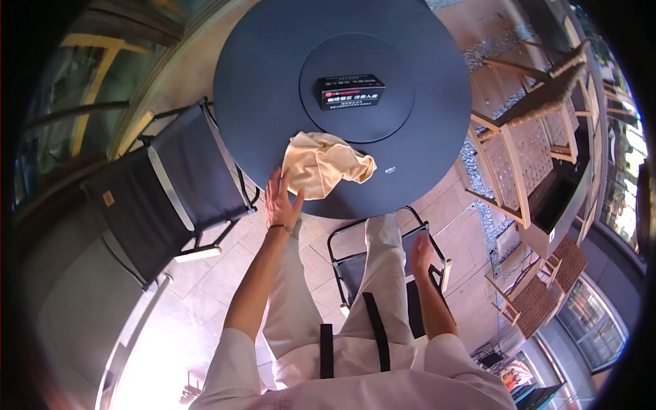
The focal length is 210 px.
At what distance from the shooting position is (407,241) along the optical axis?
88.0 cm

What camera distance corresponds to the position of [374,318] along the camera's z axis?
0.499 metres

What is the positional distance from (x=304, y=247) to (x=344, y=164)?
780mm

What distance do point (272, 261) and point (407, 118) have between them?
0.516 meters

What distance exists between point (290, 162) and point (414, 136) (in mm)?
360

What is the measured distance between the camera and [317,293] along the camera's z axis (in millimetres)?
1323

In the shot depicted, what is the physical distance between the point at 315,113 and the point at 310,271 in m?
1.001

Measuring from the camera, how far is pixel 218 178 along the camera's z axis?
2.329 ft

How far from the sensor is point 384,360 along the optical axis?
0.397 m

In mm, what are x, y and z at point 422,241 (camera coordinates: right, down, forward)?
(279, 95, 609)

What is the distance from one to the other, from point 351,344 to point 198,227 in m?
0.772

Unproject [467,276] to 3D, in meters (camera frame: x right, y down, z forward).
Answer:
(1.248, 0.608, 1.584)

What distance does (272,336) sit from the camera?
1.441 feet

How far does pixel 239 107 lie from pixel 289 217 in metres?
0.708

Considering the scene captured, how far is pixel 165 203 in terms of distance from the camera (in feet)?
2.170

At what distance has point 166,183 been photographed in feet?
2.186

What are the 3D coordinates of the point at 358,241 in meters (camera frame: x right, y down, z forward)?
(0.146, 0.180, 1.201)

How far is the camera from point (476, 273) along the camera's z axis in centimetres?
159.4
